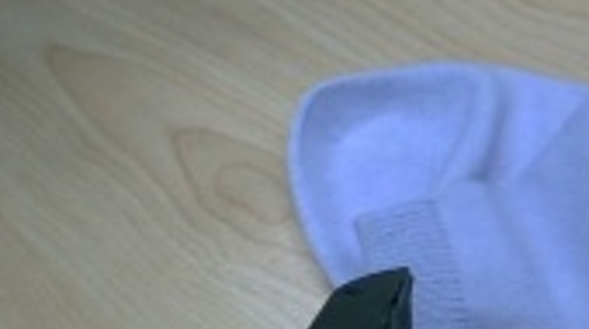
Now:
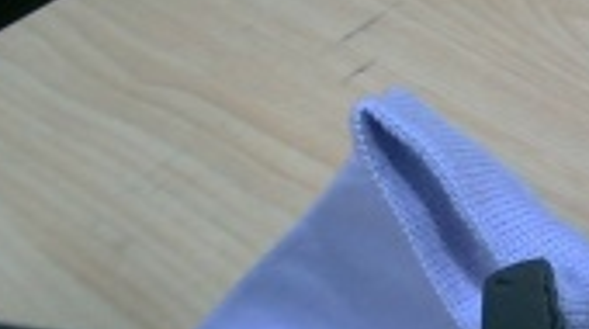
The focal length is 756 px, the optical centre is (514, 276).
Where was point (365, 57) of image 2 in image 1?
out of view
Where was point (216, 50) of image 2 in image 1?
out of view
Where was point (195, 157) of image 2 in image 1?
out of view
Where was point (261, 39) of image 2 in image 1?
out of view
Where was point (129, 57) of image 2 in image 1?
out of view
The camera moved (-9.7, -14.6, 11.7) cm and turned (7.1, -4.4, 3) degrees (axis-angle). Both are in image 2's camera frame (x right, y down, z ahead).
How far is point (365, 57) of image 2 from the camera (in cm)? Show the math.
Match in image 1: out of view, so can't triangulate
Depth by eye ≈ 27.5 cm
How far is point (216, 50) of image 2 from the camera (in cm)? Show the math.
Match in image 1: out of view, so can't triangulate
Depth by eye ≈ 29.2 cm
